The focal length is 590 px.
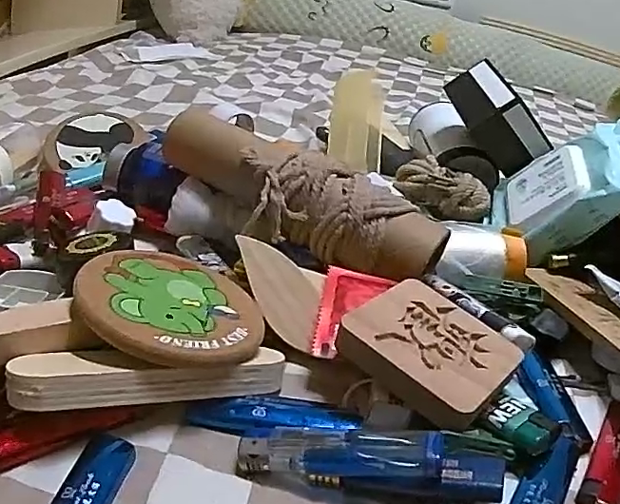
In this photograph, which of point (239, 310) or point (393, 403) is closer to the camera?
point (393, 403)

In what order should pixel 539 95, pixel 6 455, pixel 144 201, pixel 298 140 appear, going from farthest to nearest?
pixel 539 95 → pixel 298 140 → pixel 144 201 → pixel 6 455

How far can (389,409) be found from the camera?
251 mm

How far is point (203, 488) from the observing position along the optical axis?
0.219m

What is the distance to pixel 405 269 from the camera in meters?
0.321

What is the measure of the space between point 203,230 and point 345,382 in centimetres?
15.1

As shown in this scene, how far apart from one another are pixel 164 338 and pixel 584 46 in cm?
116.6

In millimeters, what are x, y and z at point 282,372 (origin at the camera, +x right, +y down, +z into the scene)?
(-14, 56, 277)

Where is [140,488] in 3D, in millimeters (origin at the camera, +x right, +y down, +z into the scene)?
(-72, 88, 215)

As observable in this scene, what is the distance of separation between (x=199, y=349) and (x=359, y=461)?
0.271 feet

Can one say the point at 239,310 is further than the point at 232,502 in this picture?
Yes

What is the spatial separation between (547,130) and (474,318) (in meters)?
0.599

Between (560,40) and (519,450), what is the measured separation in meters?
1.113

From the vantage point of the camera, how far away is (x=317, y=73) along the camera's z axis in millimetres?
860

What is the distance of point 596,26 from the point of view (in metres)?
1.083

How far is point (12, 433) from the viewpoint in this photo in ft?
0.727

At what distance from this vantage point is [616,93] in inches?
18.88

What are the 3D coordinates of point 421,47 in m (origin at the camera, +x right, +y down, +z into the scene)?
(0.187, -0.397, 1.062)

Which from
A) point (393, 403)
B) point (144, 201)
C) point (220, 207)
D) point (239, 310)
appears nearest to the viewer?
point (393, 403)

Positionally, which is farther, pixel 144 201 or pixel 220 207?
pixel 144 201

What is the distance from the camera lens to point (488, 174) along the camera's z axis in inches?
18.57

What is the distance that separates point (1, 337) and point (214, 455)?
0.109m

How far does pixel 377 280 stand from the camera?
0.318 metres
